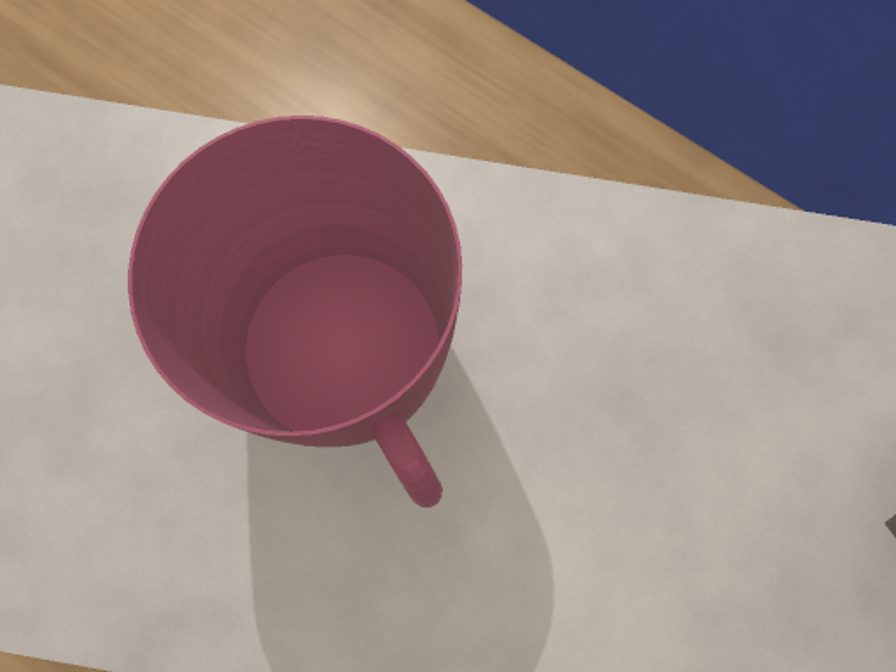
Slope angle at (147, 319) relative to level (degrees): 89°
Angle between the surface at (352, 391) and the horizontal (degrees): 0°
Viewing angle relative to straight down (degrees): 12°
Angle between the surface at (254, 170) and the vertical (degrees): 2°
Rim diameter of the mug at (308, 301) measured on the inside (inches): 3 inches
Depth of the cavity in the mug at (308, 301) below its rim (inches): 4 inches
